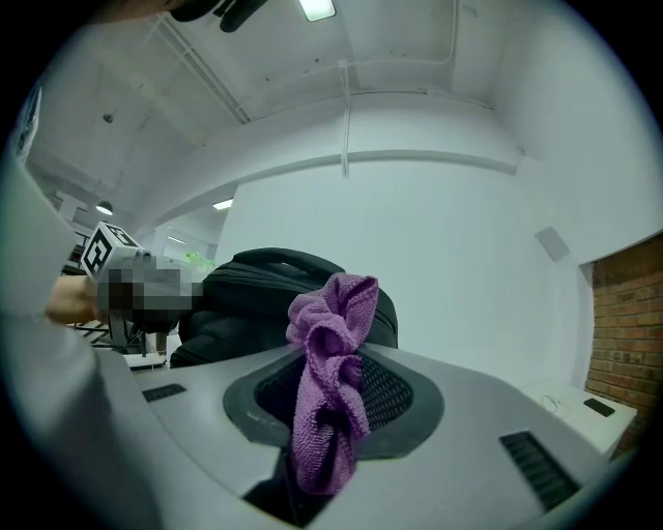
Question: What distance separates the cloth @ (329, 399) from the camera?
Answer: Somewhere near 8.1 cm.

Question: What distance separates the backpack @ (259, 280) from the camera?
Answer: Somewhere near 14.8 cm.

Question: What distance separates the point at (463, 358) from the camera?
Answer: Somewhere near 53.8 cm.

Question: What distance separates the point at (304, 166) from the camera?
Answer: Somewhere near 103.3 cm.

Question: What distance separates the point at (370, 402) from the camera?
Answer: Somewhere near 7.8 cm.

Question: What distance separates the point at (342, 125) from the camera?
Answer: Somewhere near 101.3 cm.

